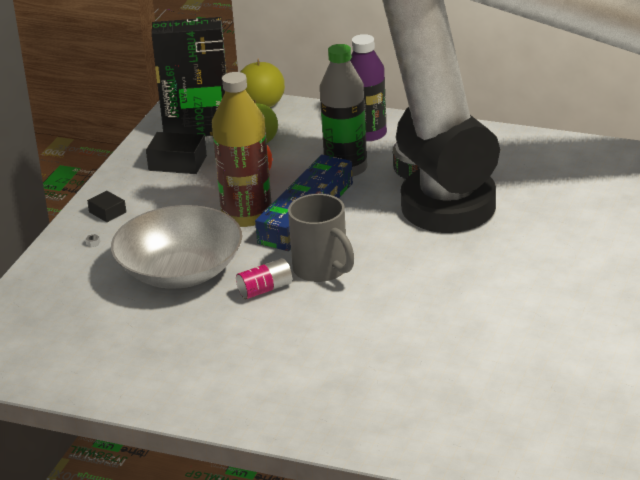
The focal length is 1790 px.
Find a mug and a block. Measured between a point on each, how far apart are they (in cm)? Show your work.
Mug: at (319, 238), depth: about 216.3 cm
Block: at (106, 206), depth: about 233.5 cm
Offset in the image plane: about 28.1 cm
Depth offset = 233.5 - 216.3 = 17.2 cm
Total distance = sqrt(offset in the image plane^2 + depth offset^2) = sqrt(28.1^2 + 17.2^2) = 32.9 cm
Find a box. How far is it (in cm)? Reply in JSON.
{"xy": [307, 183], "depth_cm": 232.3}
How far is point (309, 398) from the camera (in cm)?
200.5
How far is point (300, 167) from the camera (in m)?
2.429
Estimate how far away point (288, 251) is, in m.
2.257
